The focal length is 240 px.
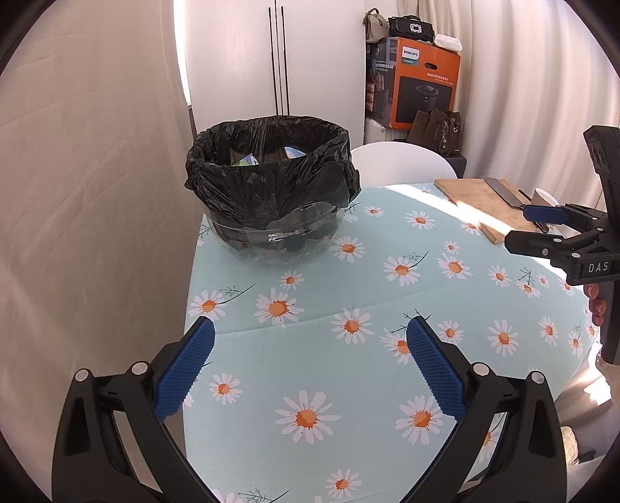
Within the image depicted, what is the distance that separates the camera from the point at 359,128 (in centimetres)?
131.7

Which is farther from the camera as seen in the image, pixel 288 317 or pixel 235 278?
pixel 235 278

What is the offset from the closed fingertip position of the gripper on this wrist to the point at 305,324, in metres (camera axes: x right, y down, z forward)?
(-0.005, 0.061, 0.173)

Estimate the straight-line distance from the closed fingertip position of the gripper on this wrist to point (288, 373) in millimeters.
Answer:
167

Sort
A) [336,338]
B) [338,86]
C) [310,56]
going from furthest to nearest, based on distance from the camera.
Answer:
1. [338,86]
2. [310,56]
3. [336,338]

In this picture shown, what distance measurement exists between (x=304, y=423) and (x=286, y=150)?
38.9 cm

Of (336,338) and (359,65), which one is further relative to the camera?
(359,65)

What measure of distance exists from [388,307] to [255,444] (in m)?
0.248

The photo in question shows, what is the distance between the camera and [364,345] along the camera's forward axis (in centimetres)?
27.8

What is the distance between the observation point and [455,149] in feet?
3.318

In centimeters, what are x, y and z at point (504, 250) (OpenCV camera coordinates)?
(41.5, -0.1, 38.3)

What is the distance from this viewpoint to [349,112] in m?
1.235

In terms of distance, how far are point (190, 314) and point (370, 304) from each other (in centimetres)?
26.2

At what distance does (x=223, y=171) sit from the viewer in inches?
9.51

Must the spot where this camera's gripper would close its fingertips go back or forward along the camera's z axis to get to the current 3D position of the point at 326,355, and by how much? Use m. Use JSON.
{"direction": "forward", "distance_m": 0.140}

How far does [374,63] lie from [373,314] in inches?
53.73

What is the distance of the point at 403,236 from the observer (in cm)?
42.0

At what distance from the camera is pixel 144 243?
538 millimetres

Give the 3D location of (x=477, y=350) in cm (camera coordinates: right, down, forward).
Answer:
(23.4, 13.8, 24.9)

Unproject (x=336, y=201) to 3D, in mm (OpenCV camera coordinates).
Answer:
(35, -66, 307)

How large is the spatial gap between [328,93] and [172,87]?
0.834 metres

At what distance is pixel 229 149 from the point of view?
398 mm

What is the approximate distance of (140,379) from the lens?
0.185 feet

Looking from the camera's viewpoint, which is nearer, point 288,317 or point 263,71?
point 288,317

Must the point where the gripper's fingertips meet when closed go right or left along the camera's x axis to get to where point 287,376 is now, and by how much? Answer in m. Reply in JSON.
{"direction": "left", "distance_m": 0.026}

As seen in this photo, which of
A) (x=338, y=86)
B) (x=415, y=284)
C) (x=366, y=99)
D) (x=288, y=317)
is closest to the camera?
(x=288, y=317)

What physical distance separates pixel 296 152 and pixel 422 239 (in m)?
0.279
